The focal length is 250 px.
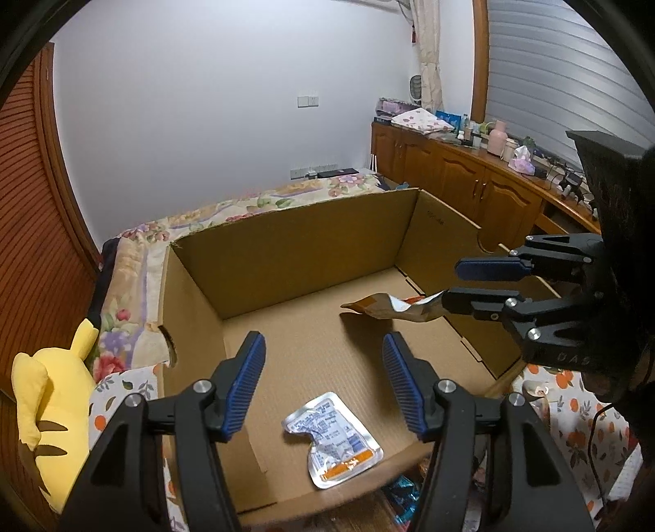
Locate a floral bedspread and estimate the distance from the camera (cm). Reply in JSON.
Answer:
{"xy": [135, 262], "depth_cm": 69.3}

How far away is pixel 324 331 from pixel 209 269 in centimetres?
14.5

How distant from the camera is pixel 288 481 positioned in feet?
0.515

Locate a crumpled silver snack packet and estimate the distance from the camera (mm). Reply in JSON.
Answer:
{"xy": [334, 440], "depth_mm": 175}

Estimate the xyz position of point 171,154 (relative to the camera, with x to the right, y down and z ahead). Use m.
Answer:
(-1.086, -0.828, 1.386)

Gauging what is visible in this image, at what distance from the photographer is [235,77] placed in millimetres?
1252

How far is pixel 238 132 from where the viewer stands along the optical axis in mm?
1532

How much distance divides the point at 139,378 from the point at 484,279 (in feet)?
1.201

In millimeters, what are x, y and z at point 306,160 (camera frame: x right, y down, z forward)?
(-160, -908, 1910)

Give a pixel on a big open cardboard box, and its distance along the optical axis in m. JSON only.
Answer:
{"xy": [287, 242], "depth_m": 0.267}

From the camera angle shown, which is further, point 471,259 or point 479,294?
point 471,259

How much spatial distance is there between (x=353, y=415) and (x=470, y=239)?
0.214m

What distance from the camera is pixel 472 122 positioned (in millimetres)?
1338

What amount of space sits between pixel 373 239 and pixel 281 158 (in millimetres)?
1762

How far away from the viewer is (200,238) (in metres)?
0.222

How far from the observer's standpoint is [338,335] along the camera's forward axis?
0.277 m

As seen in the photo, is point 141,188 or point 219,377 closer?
point 219,377

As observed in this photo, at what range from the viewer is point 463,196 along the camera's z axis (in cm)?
133.6

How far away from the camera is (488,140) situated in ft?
4.149

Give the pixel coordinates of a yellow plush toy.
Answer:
(53, 405)

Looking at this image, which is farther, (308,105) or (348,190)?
(308,105)
